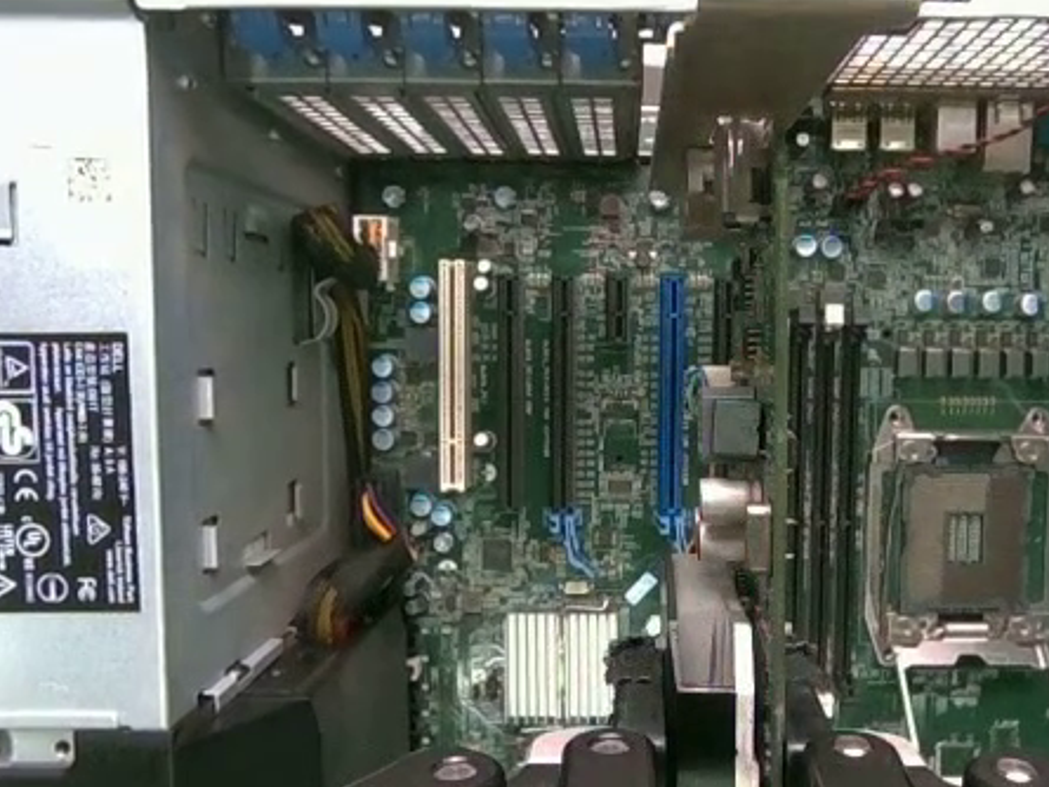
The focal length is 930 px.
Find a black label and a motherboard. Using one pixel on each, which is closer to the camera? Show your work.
Black label: pixel (24, 477), depth ≈ 21.0 cm
Motherboard: pixel (981, 359), depth ≈ 35.8 cm
Depths: 21.0 < 35.8
Answer: black label
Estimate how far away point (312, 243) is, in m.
0.28
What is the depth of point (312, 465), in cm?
31.9
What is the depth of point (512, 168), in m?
0.35
